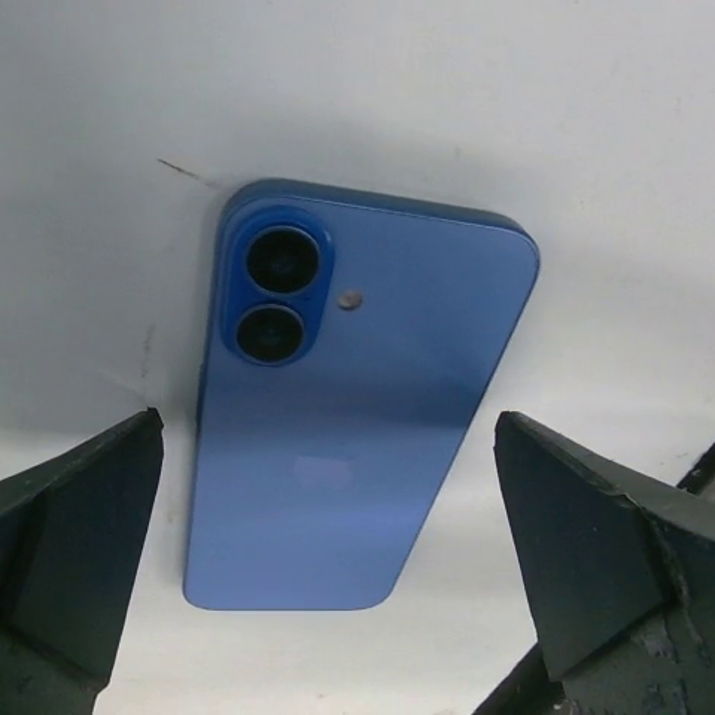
object width the blue phone = 7.0cm
the blue phone depth (from camera) = 13.2cm
